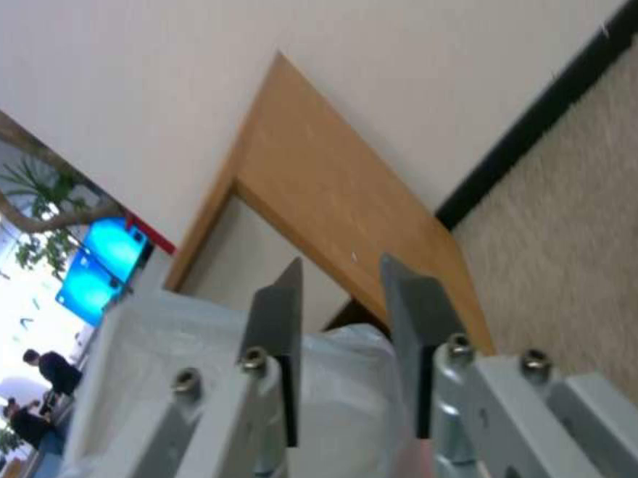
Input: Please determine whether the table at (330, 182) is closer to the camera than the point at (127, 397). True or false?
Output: False
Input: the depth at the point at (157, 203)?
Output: 75.8 cm
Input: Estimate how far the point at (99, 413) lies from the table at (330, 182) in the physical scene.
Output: 33.9 cm
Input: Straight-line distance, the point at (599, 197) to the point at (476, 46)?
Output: 25.7 cm
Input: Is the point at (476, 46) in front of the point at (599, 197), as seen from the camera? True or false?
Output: False
